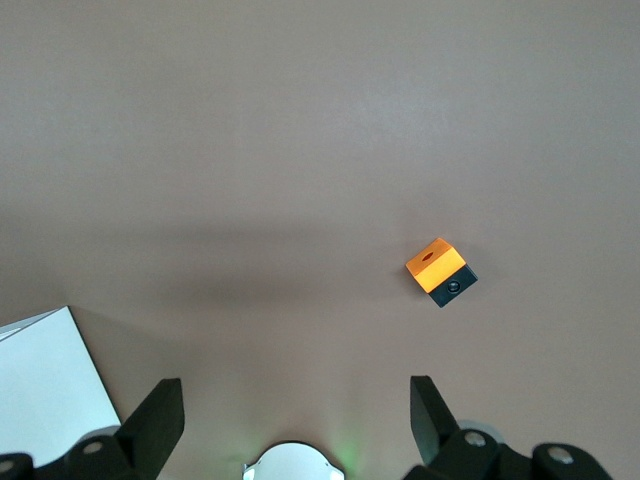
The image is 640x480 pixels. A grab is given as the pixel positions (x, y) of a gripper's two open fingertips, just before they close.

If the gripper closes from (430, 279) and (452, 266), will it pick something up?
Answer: No

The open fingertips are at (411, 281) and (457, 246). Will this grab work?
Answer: Yes

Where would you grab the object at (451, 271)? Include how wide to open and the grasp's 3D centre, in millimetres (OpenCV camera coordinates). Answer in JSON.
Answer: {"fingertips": [[417, 290], [465, 254]], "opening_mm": 90, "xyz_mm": [182, 48, 592]}

